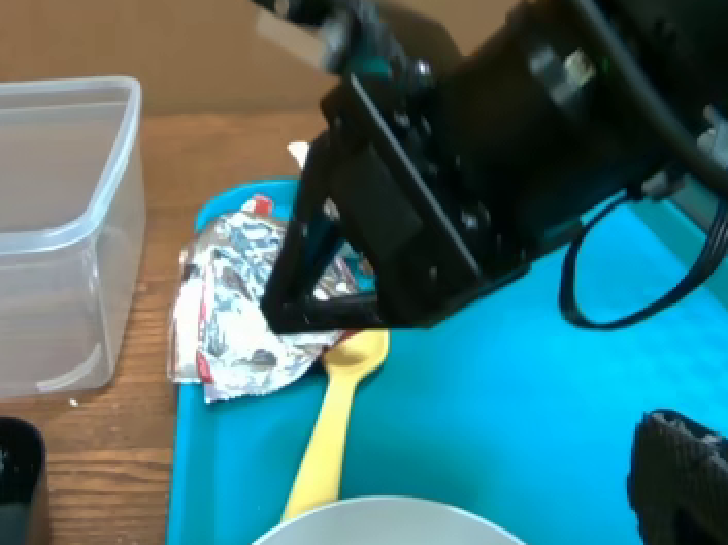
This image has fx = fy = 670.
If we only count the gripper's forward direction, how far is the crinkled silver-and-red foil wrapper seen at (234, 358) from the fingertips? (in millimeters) 172
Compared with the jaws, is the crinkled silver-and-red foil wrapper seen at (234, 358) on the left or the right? left
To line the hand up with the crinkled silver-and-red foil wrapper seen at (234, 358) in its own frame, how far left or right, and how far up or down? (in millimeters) left: 38, then down: 128
